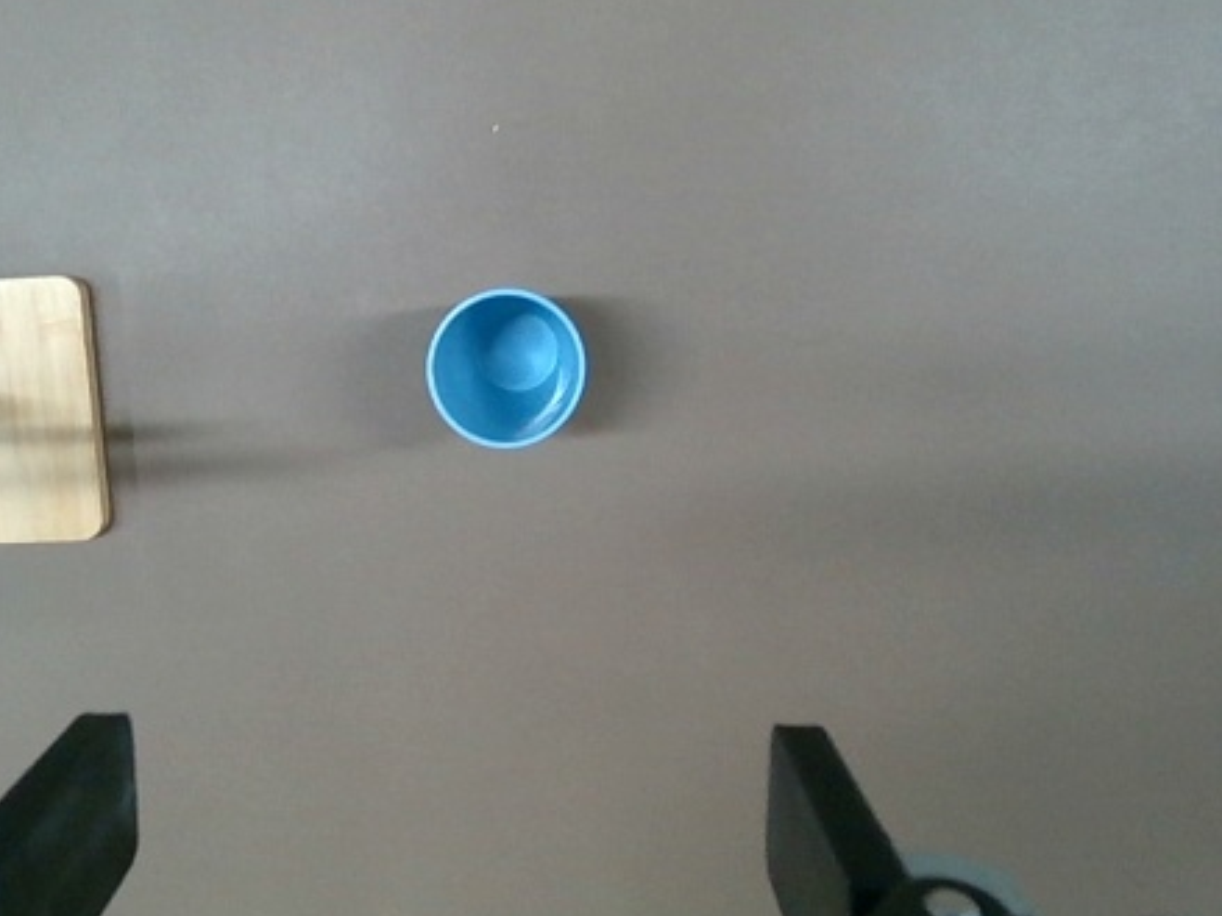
Prompt: The light-blue cup at (x=508, y=357) — depth (centimeters)?
Response: 63.1 centimetres.

Prompt: Does the light-blue cup at (x=508, y=357) measure less than 4 centimetres from side to side?
Response: Nope.

